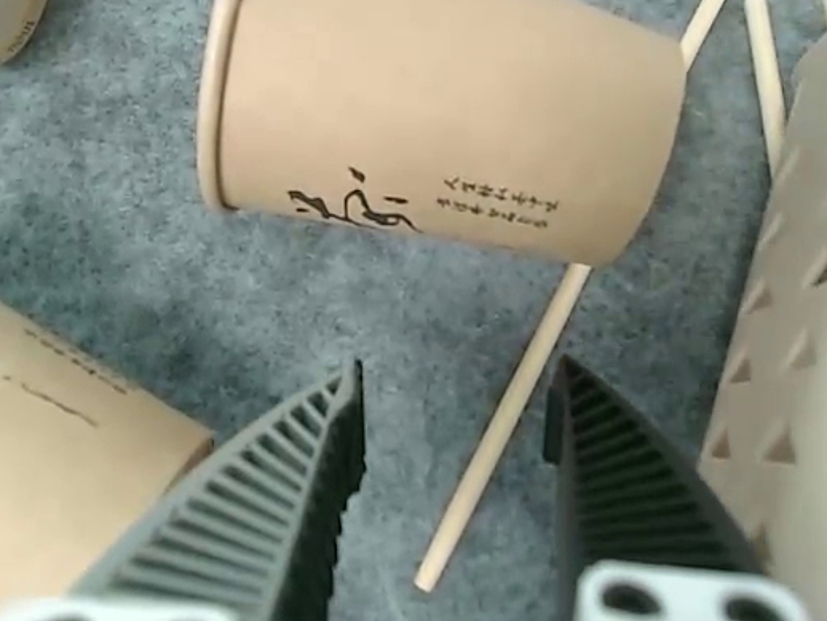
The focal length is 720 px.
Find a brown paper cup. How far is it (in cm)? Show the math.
Position in the image: (399, 83)
Endpoints: (210, 37), (678, 109)
Size in pixels = sqrt((678 - 210)^2 + (109 - 37)^2) = 474 px
True size: about 8.7 cm
Depth = focal length * true size / size in pixels = 720 * 8.7 / 474 = 13.2 cm
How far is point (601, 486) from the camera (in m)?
0.10
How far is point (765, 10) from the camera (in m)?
0.21
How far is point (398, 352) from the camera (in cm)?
18.2
